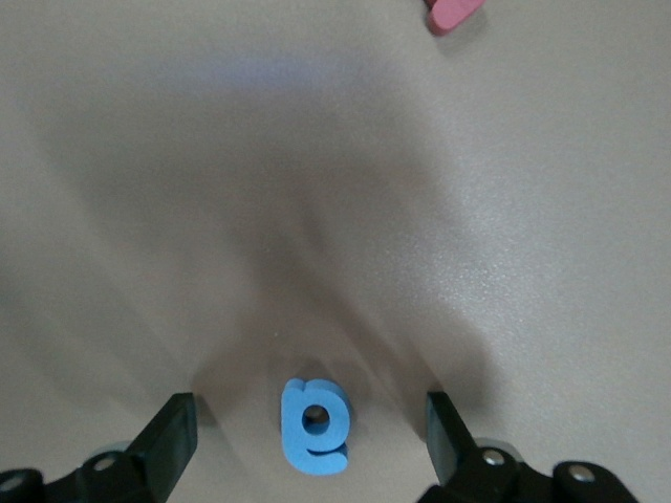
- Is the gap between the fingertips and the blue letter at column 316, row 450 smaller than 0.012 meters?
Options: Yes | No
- No
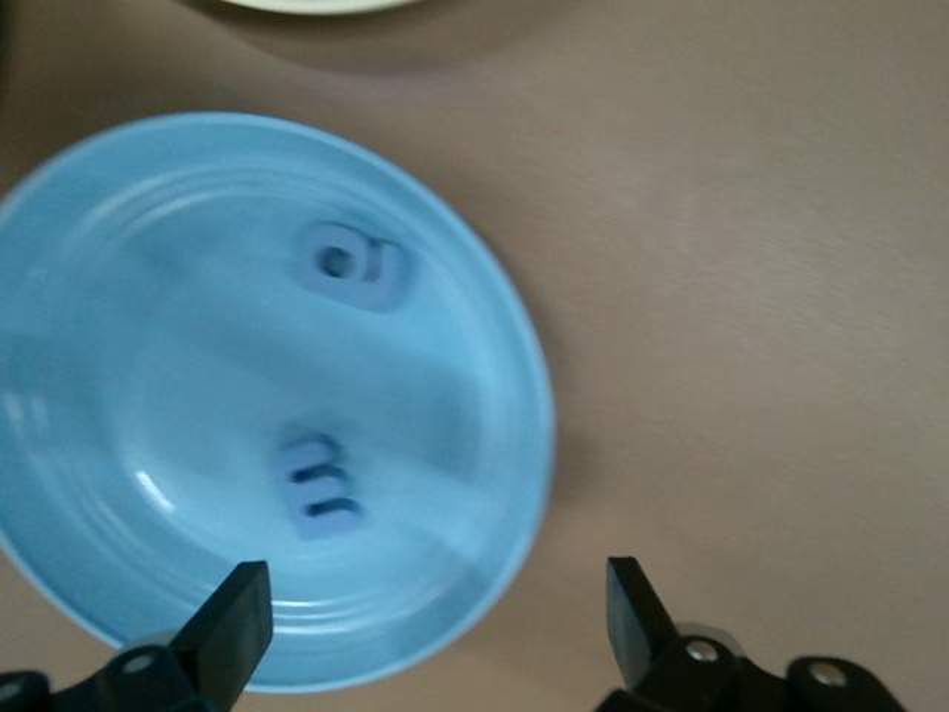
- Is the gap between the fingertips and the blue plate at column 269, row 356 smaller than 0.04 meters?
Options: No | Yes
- No
